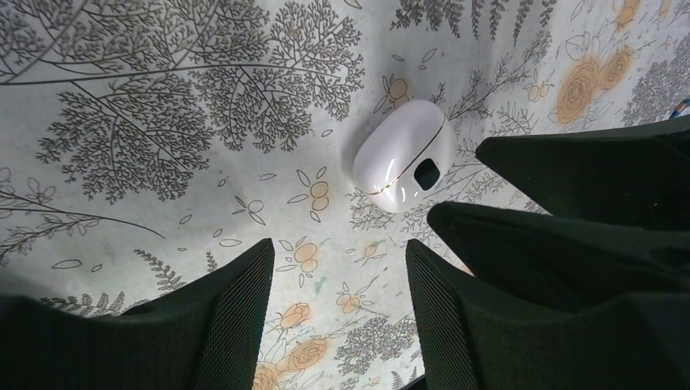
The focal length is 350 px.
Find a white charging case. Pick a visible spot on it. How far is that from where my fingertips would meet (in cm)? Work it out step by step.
Where the fingertips would meet: pixel (341, 242), depth ≈ 14.9 cm
White charging case: pixel (406, 154), depth ≈ 15.6 cm
Ahead = object depth - fingertip depth = 15.6 - 14.9 = 0.7 cm
Right of the fingertips ≈ 2.9 cm
Down from the fingertips ≈ -3.8 cm
Distance = sqrt(ahead^2 + right^2 + down^2) = sqrt(0.7^2 + 2.9^2 + (-3.8)^2) = 4.8 cm
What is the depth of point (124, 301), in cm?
14.8
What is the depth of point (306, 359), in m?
0.227
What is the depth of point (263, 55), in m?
0.130
